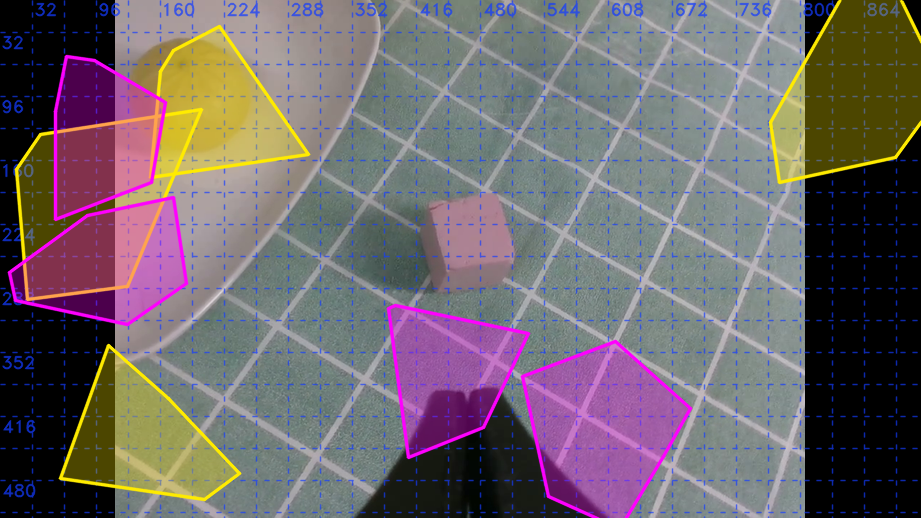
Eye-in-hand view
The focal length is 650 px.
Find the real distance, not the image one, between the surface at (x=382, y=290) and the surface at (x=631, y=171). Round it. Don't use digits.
six inches

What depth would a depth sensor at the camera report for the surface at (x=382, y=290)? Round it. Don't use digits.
thirteen inches

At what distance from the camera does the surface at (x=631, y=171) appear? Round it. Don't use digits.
fifteen inches

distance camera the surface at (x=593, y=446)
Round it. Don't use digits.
twelve inches

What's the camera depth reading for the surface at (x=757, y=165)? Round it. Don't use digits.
sixteen inches

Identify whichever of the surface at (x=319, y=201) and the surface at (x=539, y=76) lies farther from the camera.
the surface at (x=539, y=76)

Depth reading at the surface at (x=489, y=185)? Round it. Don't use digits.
fourteen inches

